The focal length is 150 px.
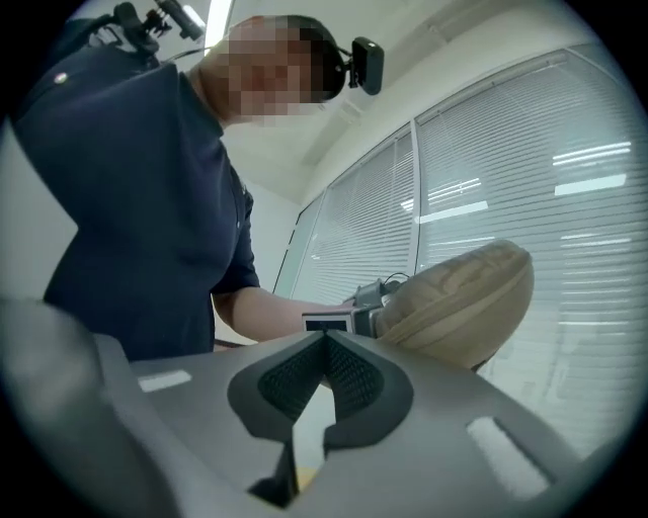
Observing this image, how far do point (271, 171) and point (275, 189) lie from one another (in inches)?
14.68

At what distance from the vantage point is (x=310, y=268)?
129.0cm

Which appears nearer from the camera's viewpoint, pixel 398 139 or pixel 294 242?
pixel 398 139

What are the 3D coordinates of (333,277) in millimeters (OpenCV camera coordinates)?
(53, 128, 926)

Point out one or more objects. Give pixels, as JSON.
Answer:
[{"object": "case", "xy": [462, 301]}]

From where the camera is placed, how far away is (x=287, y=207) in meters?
2.514

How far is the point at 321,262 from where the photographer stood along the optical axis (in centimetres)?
115.0

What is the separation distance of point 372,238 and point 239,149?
2.876 metres

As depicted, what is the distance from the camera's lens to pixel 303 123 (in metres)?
1.729

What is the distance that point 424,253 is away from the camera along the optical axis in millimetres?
462

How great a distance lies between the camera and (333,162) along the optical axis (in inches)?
67.83

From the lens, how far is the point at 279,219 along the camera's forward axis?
2.447m

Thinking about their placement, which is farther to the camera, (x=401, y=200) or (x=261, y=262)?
(x=261, y=262)

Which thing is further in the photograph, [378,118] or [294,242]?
[294,242]

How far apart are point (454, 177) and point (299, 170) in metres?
2.770

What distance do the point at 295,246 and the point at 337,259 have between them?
116.8 centimetres

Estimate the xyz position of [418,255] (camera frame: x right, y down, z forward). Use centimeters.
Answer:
(32.4, -0.5, 48.0)

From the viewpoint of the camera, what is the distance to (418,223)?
1.697 ft
